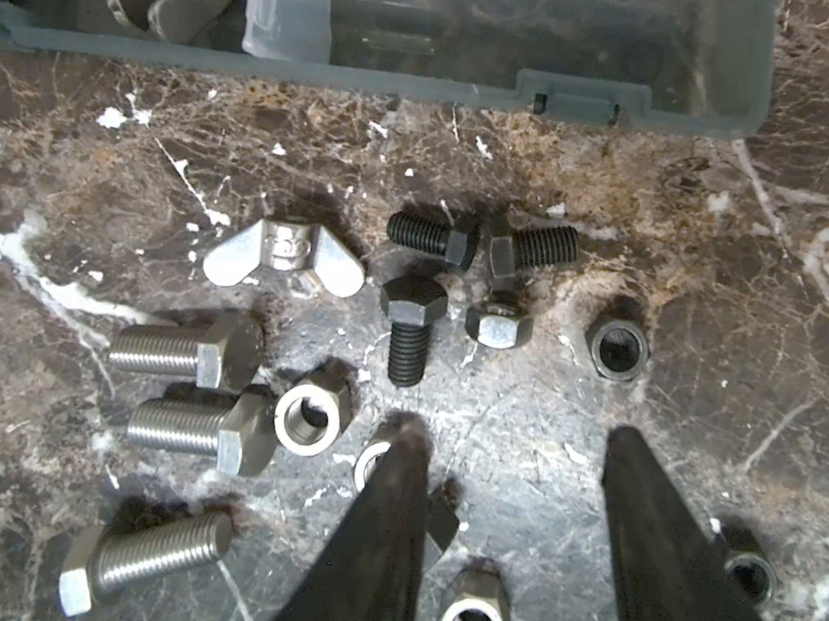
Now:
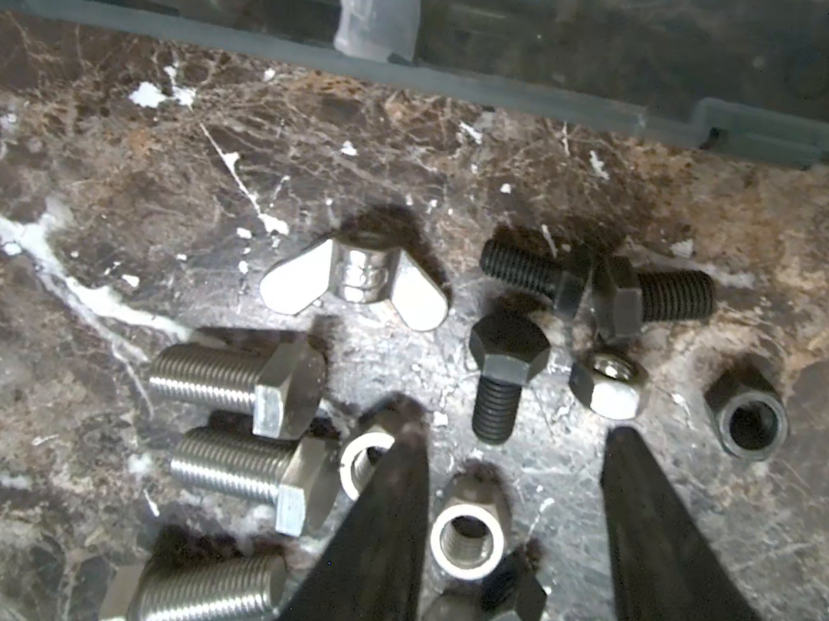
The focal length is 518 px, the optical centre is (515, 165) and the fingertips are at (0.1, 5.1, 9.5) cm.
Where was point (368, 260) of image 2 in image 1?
[293, 234]
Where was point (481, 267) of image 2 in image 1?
[389, 237]
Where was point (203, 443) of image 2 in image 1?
[155, 409]
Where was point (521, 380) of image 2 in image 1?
[420, 322]
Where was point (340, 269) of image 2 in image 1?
[269, 243]
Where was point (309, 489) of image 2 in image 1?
[246, 436]
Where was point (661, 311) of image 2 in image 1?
[533, 256]
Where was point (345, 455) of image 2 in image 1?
[278, 407]
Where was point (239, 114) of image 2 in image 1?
[187, 128]
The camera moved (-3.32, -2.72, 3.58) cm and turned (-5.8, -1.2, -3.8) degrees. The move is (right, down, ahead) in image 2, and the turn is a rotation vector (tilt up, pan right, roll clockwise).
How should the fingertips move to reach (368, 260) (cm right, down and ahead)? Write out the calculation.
Same point in image 1: (293, 234)
Lens distortion: small
With the camera's turn undone = (293, 234) rotated by (5.8, 1.2, 3.8) degrees = (305, 167)
Parallax in y = 167 - 260 = -93 px
Pixels from centre = 167 - 165 = 2 px
Depth = (focal length · move down - pixels from centre · move ahead) / parallax = (518 · (-2.72) - 2 · 3.58) / (-93) = (-1408.96 - 7.16) / (-93) = -1416.12 / (-93) = 15.2 cm
Right of the camera ≈ -4.3 cm
Down from the camera ≈ 2.6 cm
Offset = (right, down, depth) - fingertips = (-4.3, 2.6, 15.2) - (0.1, 5.1, 9.5) = (-4.4, -2.5, 5.7) cm
If I closed now, would that point be between the fingertips? no
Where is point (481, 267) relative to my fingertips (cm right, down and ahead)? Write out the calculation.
Same point in image 1: (389, 237)
Lens distortion: small
With the camera's turn undone = (389, 237) rotated by (5.8, 1.2, 3.8) degrees = (399, 176)
Parallax in y = 176 - 267 = -91 px
Pixels from centre = 176 - 165 = 11 px
Depth = (focal length · move down - pixels from centre · move ahead) / parallax = (518 · (-2.72) - 11 · 3.58) / (-91) = (-1408.96 - 39.38) / (-91) = -1448.34 / (-91) = 15.9 cm
Right of the camera ≈ -1.0 cm
Down from the camera ≈ 2.9 cm
Offset = (right, down, depth) - fingertips = (-1.0, 2.9, 15.9) - (0.1, 5.1, 9.5) = (-1.1, -2.2, 6.4) cm
If I closed now, would that point be between the fingertips? no
